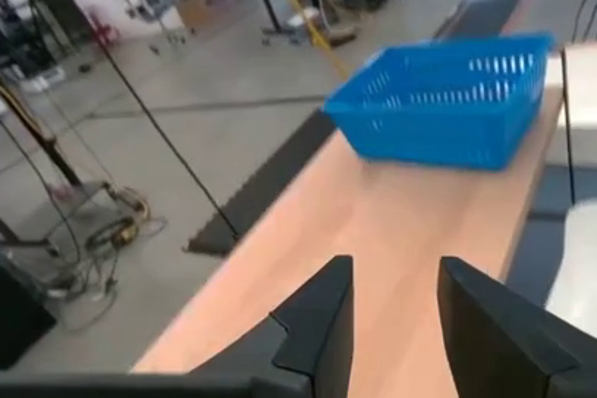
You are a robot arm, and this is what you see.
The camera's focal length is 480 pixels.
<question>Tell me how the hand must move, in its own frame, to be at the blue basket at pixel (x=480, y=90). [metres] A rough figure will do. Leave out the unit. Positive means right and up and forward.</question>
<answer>(+0.10, +0.00, +0.33)</answer>
